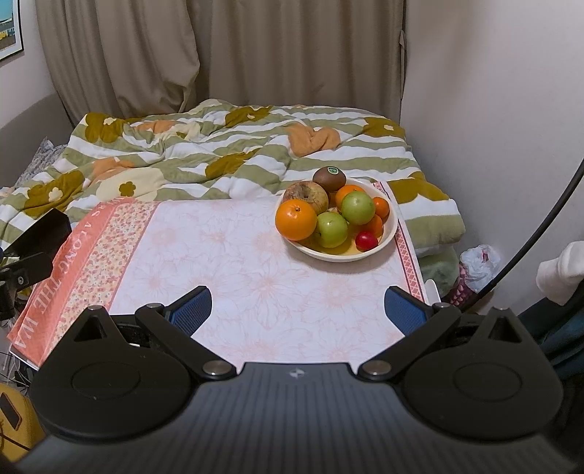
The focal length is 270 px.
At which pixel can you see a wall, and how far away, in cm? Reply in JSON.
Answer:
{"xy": [492, 127], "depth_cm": 63.9}

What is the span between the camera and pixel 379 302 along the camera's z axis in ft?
1.161

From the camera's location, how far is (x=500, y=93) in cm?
56.2

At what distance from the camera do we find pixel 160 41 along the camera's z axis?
103.0 centimetres

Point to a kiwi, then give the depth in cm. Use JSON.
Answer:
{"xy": [329, 179], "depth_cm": 45.3}

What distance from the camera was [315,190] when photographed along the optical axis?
16.79 inches

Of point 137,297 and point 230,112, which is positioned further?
point 230,112

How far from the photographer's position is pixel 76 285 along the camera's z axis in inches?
14.23

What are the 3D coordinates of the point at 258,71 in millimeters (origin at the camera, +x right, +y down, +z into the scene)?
(-207, -867, 1332)

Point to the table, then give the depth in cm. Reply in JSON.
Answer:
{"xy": [233, 263], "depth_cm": 40.8}

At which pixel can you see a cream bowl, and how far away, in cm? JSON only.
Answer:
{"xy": [386, 239], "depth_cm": 39.2}

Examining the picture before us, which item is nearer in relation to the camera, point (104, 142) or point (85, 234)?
point (85, 234)

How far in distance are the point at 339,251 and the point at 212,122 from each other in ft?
3.380

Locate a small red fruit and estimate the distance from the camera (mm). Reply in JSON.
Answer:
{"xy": [366, 240], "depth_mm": 403}

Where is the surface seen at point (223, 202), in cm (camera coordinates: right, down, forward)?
(-13.9, -4.8, 51.4)

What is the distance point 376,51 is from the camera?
1210mm

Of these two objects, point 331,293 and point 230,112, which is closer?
point 331,293

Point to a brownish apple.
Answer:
(305, 194)

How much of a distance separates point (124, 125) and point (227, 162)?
62.4 centimetres

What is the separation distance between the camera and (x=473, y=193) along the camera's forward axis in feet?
2.633

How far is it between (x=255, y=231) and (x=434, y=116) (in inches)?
38.37

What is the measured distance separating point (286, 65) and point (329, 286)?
133.7 centimetres

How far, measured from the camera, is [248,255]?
1.375 ft
